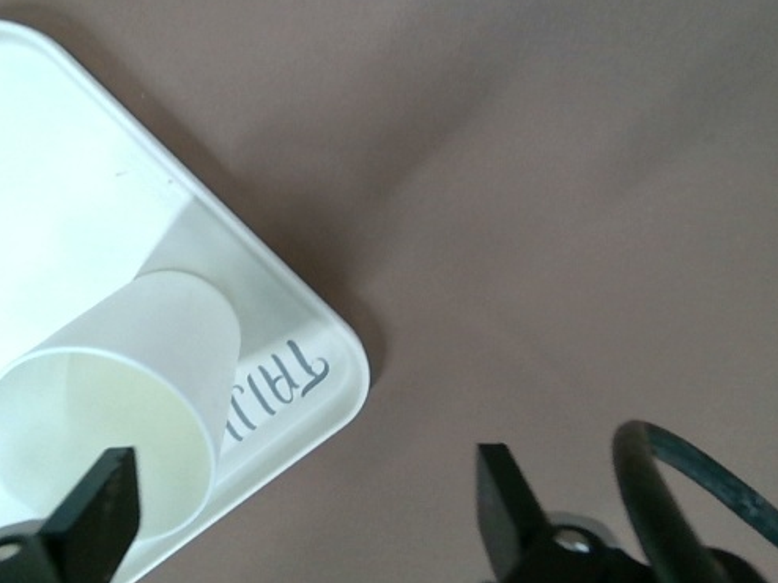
**Question:** When the gripper slides sideways to push the cup, which side of the gripper leads, left or right, from the camera's view? Answer in JSON.
**Answer:** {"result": "left"}

**Question:** To centre the cup, which direction would be counterproductive to pan, left or right? Answer in JSON.
**Answer:** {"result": "right"}

